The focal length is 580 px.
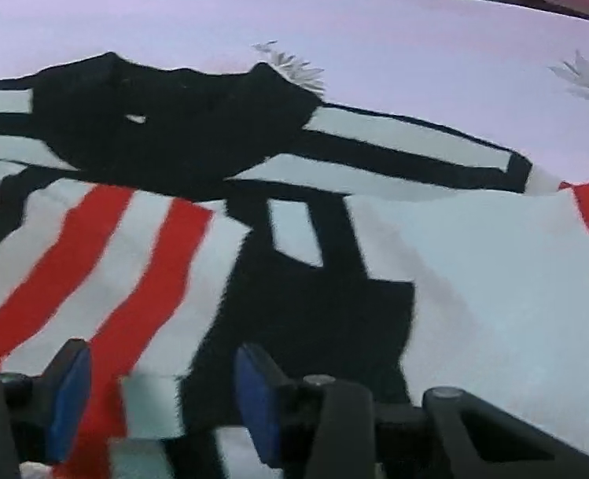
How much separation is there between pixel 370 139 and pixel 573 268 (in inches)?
4.84

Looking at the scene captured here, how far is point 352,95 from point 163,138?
116mm

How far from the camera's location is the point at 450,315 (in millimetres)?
221

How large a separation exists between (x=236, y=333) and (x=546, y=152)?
0.222 metres

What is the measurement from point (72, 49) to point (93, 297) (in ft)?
0.669

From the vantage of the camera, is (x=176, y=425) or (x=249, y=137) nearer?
(x=176, y=425)

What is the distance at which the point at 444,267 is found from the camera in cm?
23.7

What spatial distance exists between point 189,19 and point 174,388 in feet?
0.917

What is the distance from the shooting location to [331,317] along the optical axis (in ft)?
0.712

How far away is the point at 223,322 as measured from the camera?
0.686ft

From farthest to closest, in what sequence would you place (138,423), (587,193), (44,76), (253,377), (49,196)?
1. (44,76)
2. (587,193)
3. (49,196)
4. (138,423)
5. (253,377)

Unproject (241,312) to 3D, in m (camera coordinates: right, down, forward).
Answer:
(-0.019, 0.027, 0.213)

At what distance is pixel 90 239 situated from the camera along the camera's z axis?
22.2 centimetres

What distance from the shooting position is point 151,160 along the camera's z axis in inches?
10.73

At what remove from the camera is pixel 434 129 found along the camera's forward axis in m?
0.309

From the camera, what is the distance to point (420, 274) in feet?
0.767

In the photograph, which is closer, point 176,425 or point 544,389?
point 176,425

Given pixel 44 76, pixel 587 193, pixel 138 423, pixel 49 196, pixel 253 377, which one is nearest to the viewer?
pixel 253 377

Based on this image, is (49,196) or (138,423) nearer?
(138,423)

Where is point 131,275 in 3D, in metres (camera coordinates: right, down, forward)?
(-0.062, 0.014, 0.217)

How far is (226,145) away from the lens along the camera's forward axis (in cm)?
28.6

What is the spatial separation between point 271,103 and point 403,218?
4.05 inches

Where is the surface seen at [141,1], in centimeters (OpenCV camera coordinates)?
(-10.6, -17.4, 39.0)
